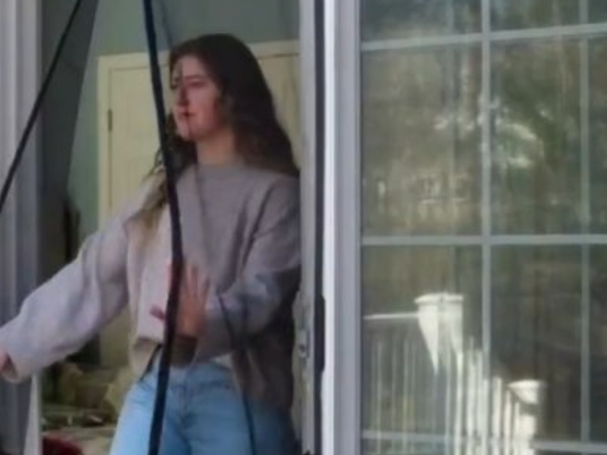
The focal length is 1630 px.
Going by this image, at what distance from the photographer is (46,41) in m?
3.55

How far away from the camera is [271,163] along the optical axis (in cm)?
342

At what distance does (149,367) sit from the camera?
333 cm

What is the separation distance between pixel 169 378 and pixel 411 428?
1.97 feet

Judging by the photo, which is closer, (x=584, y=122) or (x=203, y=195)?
(x=584, y=122)

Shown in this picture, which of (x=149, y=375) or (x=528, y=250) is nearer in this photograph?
(x=528, y=250)

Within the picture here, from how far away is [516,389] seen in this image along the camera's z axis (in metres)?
2.80

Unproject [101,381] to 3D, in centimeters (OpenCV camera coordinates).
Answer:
(-55, 42, 444)

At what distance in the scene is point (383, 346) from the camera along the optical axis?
2938 mm

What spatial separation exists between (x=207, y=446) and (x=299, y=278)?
0.39m

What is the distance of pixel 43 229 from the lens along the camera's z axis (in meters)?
3.58

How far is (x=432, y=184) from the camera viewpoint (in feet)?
9.51

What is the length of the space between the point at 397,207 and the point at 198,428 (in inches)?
27.9

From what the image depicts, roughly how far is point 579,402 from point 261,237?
2.70 feet

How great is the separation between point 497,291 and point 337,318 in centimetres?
30

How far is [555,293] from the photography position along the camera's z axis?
2765 mm

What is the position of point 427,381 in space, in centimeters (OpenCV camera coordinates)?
(22, 27, 289)

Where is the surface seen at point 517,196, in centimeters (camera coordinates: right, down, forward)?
(36, -5, 281)

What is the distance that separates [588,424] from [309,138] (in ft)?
2.41

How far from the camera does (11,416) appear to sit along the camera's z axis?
3.46 m
